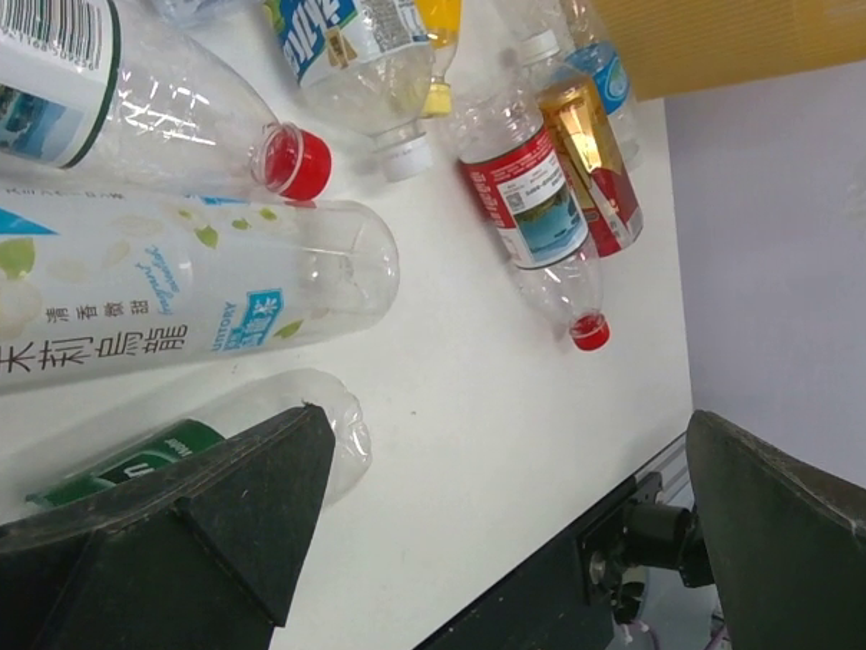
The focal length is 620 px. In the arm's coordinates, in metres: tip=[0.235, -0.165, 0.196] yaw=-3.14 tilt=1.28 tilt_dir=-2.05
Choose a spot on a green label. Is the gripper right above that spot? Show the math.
Green label: pixel (189, 436)
Going straight down, the gripper lands at: (130, 420)
Gap right in the picture ≈ 0.003 m
Gap up in the picture ≈ -0.006 m
Picture right, in the arm's axes = (cos(yaw), sin(yaw)) = (cos(-3.14), sin(-3.14)) = (-1.000, -0.002)
Picture up, in the arm's axes = (-sin(yaw), cos(yaw)) = (0.002, -1.000)
Move = gap right × picture right + gap up × picture up = 0.003 × (-1.000, -0.002) + (-0.006) × (0.002, -1.000) = (-0.003, 0.006) m
Target = tip + move = (0.235, -0.165) + (-0.003, 0.006) = (0.232, -0.159) m
Length of the move = √((-0.003)² + 0.006²) = 0.007 m
Lined up (within 0.02 m)? 0.007 < 0.02, so yes
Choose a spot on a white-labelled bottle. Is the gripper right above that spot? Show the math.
White-labelled bottle: pixel (502, 139)
Going straight down, the gripper lands at: (130, 420)
Gap right in the picture ≈ 0.191 m
Gap up in the picture ≈ 0.186 m
Picture right, in the arm's axes = (cos(yaw), sin(yaw)) = (cos(-3.14), sin(-3.14)) = (-1.000, -0.002)
Picture up, in the arm's axes = (-sin(yaw), cos(yaw)) = (0.002, -1.000)
Move = gap right × picture right + gap up × picture up = 0.191 × (-1.000, -0.002) + 0.186 × (0.002, -1.000) = (-0.191, -0.186) m
Target = tip + move = (0.235, -0.165) + (-0.191, -0.186) = (0.044, -0.351) m
Length of the move = √((-0.191)² + (-0.186)²) = 0.267 m
Lined up (within 0.02 m)? 0.267 ≥ 0.02, so no
